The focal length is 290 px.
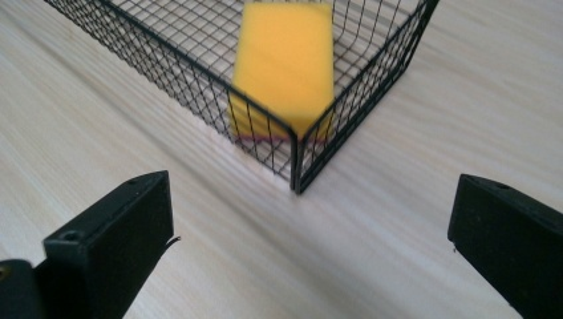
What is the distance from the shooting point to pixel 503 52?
0.809 ft

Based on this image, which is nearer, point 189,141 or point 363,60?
point 189,141

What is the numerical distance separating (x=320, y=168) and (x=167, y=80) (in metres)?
0.14

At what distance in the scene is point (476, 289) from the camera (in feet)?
0.54

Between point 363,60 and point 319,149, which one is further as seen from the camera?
point 363,60

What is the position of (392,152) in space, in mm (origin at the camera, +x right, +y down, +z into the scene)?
(78, -5, 203)

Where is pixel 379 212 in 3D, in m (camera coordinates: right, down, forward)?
(0.063, 0.034, 0.185)

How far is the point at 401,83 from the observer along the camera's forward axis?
231 mm

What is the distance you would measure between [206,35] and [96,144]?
0.13 m

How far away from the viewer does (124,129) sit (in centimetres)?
21.6

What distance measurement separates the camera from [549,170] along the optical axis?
19.5cm

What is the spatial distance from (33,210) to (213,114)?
0.13m

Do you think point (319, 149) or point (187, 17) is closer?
point (319, 149)

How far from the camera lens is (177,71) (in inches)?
9.53

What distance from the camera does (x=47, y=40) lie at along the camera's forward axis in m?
0.26

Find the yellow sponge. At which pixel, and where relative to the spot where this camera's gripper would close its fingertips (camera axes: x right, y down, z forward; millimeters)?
(286,63), offset (-5, -73, 88)

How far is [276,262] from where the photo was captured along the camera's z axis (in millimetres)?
173

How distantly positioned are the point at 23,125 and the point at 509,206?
295 millimetres
